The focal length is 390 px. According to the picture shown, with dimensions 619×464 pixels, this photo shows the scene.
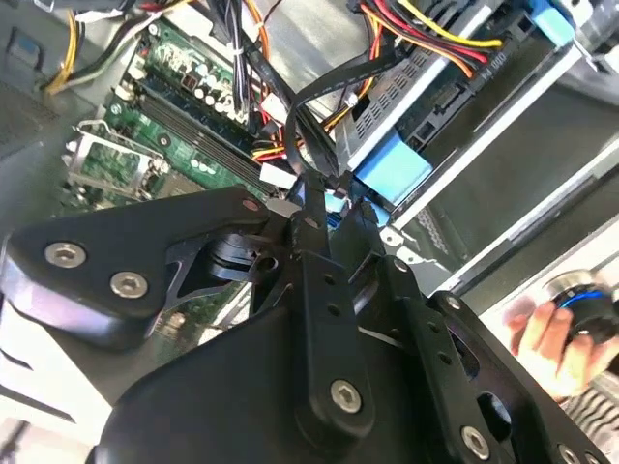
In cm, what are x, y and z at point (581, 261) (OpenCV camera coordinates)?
(28.7, 3.3, 39.7)

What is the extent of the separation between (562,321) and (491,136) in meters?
0.301

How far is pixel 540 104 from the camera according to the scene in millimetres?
246

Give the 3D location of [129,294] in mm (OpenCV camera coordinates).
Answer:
(-31, 11, 67)

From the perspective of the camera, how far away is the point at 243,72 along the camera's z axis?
23.9 cm

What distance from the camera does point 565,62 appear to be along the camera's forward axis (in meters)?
0.156

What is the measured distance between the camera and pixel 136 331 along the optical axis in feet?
0.216

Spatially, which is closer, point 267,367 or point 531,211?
point 267,367

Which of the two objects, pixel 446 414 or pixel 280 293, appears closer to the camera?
pixel 446 414

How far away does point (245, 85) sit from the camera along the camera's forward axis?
24.9 centimetres

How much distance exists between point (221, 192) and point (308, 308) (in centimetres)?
4.7

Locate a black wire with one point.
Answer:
(292, 127)

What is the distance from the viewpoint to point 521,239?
0.604 feet

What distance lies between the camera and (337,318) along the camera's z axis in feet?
0.259

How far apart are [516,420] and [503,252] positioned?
4.69 inches

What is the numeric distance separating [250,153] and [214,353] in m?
0.245

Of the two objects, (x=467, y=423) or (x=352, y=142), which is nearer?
(x=467, y=423)

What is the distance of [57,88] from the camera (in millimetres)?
289
